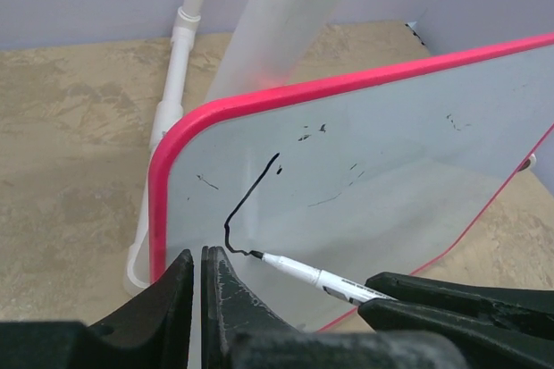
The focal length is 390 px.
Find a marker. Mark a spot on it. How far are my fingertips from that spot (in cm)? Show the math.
Where the fingertips would meet: at (203, 254), depth ≈ 14.8 cm
Marker: at (335, 285), depth ≈ 17.9 cm
Forward = object depth - fingertip depth = 17.9 - 14.8 = 3.1 cm
Right of the fingertips ≈ 6.0 cm
Down from the fingertips ≈ 2.0 cm
Distance = √(forward² + right² + down²) = √(3.1² + 6.0² + 2.0²) = 7.0 cm
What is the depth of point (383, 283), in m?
0.179
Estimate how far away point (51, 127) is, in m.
0.438
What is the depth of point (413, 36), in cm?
81.8
